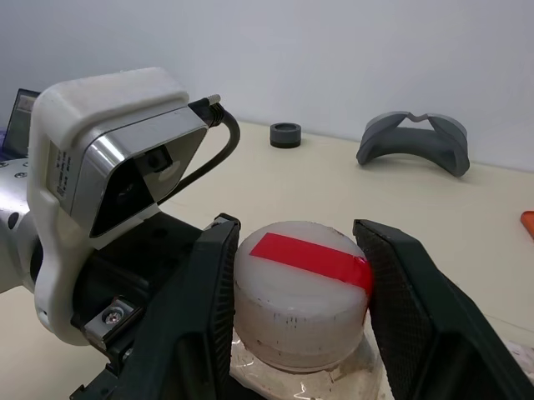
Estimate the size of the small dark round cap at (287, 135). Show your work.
Real size ≈ 5.8 cm
Opposite edges: (270, 135), (300, 135)
Size in pixels = 300 - 270 = 30 px
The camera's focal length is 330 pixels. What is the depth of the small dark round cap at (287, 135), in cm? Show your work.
Distance from the camera = focal length · real size / size in pixels = 330 · 5.8 / 30 = 63.8 cm
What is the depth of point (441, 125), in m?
0.491
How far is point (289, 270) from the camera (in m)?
0.084
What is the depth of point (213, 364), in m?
0.063
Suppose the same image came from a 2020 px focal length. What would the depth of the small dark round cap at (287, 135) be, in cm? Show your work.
Distance from the camera = focal length · real size / size in pixels = 2020 · 5.8 / 30 = 390.5 cm
